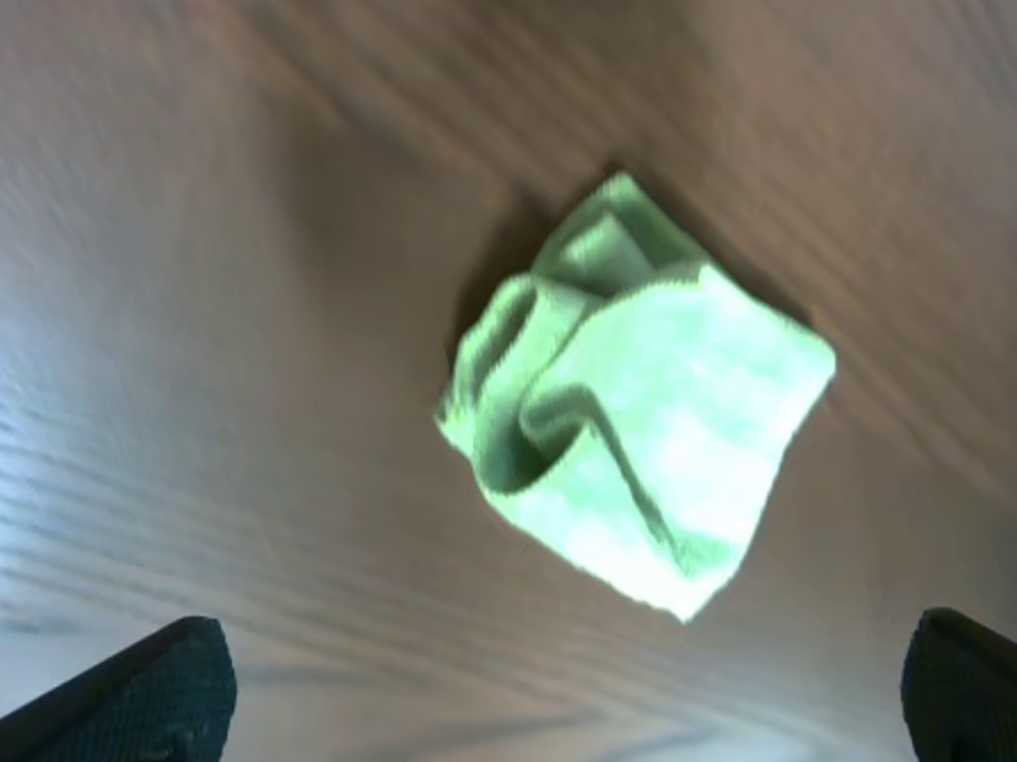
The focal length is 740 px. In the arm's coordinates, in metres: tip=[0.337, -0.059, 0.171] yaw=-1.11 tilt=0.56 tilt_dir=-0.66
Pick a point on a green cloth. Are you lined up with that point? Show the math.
Green cloth: pixel (635, 385)
Going straight down, the gripper lands at: (284, 381)
Error right in the image ≈ 0.108 m
Error up in the image ≈ -0.002 m
Image right, in the arm's axes = (cos(yaw), sin(yaw)) = (cos(-1.11), sin(-1.11)) = (0.445, -0.896)
Image up, in the arm's axes = (-sin(yaw), cos(yaw)) = (0.896, 0.445)
Move = error right · image right + error up · image up = 0.108 · (0.445, -0.896) + (-0.002) · (0.896, 0.445) = (0.046, -0.098) m
Target = tip + move = (0.337, -0.059) + (0.046, -0.098) = (0.383, -0.157) m
Distance to move = √(0.046² + (-0.098)²) = 0.108 m
Lined up (within 0.02 m)? 0.108 ≥ 0.02, so no
